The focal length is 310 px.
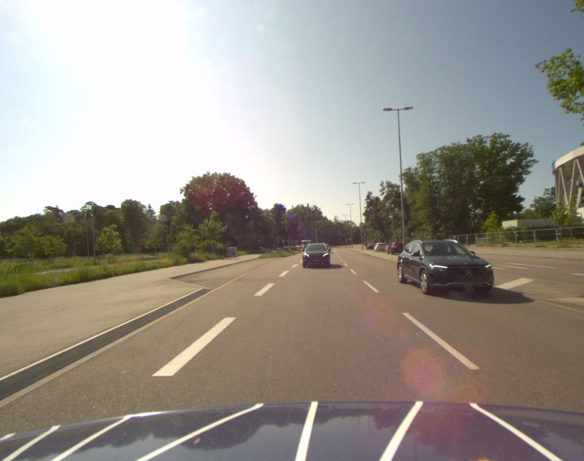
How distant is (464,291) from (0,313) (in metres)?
13.6

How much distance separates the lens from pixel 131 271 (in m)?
21.1

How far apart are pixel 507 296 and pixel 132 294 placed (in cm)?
1244

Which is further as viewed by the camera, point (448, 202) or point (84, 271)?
point (448, 202)

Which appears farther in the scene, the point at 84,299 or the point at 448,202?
the point at 448,202

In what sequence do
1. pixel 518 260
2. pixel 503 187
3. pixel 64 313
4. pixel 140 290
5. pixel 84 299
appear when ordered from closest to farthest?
pixel 64 313 < pixel 84 299 < pixel 140 290 < pixel 518 260 < pixel 503 187

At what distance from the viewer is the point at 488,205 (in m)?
70.5

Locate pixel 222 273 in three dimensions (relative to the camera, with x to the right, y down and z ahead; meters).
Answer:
(-4.04, 2.64, 18.79)

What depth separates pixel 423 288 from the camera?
10.5m

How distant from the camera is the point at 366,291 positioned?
1031 cm

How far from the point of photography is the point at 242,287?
12.7 meters

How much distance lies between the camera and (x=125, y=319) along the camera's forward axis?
23.0 feet

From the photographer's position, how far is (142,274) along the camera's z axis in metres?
20.7

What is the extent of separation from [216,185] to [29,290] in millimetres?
66532

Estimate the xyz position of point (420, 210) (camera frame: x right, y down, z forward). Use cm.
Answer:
(3066, -466, 7167)

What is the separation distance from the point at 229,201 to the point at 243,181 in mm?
11129

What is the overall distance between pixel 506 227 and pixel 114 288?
55796 mm

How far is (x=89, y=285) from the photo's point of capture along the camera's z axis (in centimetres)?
1573

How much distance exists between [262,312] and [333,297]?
2.67 metres

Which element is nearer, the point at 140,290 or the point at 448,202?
the point at 140,290

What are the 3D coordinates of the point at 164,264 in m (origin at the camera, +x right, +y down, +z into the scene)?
(-10.23, 2.80, 25.97)

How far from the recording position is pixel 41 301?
11.2 meters

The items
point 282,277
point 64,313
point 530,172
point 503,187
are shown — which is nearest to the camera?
point 64,313
